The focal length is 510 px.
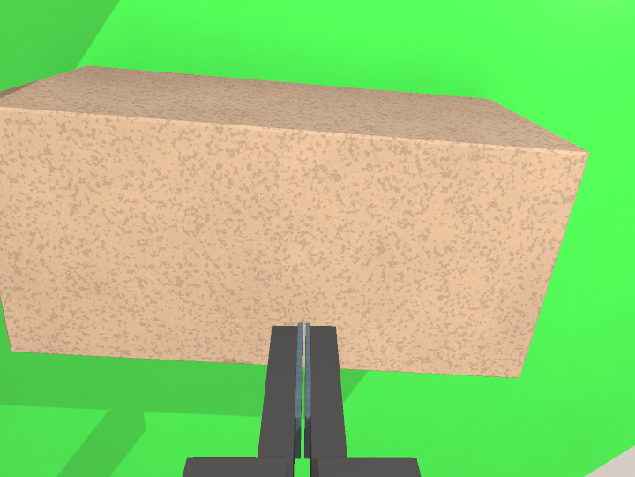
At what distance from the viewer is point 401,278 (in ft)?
0.510

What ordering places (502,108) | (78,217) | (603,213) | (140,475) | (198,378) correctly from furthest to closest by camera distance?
(140,475) → (198,378) → (603,213) → (502,108) → (78,217)

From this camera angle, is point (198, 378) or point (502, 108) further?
point (198, 378)

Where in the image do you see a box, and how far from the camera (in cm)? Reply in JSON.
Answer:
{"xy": [276, 221], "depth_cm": 14.7}

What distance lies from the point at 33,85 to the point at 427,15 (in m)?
0.146

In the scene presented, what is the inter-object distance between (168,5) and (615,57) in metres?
0.184

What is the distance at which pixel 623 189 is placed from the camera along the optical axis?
238 millimetres

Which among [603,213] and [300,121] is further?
[603,213]

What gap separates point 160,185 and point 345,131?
5.3cm

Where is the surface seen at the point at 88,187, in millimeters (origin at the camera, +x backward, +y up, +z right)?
(-141, 14, -63)

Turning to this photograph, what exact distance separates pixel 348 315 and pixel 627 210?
164 mm

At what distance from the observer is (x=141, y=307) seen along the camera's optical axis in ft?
0.517

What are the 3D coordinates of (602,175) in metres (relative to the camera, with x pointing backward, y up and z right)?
(-0.235, 0.029, 0.131)

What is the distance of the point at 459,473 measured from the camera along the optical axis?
31.3cm

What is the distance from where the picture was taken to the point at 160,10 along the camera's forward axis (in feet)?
0.662

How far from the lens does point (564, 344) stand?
0.275m

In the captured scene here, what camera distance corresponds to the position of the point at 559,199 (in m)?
0.146

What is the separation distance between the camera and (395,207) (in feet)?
0.478
